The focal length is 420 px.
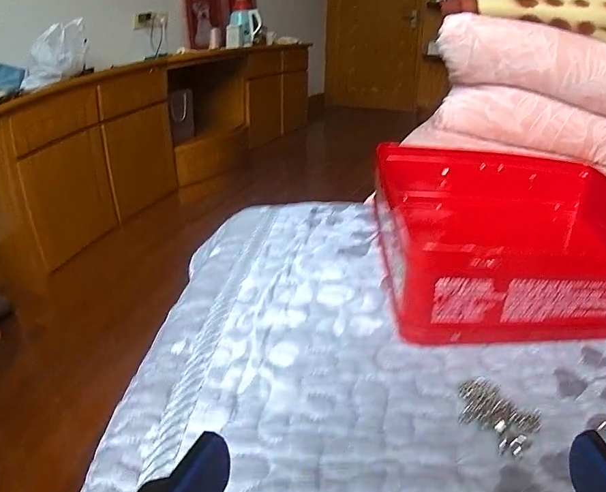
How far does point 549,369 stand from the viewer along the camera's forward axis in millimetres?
215

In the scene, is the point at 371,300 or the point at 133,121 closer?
the point at 371,300

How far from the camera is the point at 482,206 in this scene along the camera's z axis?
42.6cm

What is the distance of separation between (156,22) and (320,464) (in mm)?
2462

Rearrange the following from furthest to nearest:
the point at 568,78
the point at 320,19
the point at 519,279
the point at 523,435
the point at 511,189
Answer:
the point at 320,19 > the point at 568,78 > the point at 511,189 > the point at 519,279 > the point at 523,435

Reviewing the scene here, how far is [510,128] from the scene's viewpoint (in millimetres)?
867

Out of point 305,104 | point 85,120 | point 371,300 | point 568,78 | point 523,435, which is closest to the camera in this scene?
point 523,435

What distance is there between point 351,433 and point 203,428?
7.8 centimetres

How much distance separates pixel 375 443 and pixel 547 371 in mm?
119

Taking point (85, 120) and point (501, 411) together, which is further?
point (85, 120)

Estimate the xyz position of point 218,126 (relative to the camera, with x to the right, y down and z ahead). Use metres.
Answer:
(-0.475, -0.651, 2.192)

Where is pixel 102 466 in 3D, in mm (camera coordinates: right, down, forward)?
(-113, 106, 182)

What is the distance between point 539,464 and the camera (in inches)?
6.23

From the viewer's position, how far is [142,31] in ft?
6.408

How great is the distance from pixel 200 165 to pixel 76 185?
26.93 inches

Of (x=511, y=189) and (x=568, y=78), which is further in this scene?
(x=568, y=78)

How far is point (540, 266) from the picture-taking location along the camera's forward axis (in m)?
0.210

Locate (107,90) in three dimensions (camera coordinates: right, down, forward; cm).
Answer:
(-75.7, -60.0, 138.8)

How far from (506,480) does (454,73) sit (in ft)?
3.247

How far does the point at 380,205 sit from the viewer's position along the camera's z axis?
346 millimetres

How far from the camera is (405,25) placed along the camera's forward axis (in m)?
3.481

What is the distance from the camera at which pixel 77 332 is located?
1.090 metres

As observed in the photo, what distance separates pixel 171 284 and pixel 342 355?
110.6 centimetres
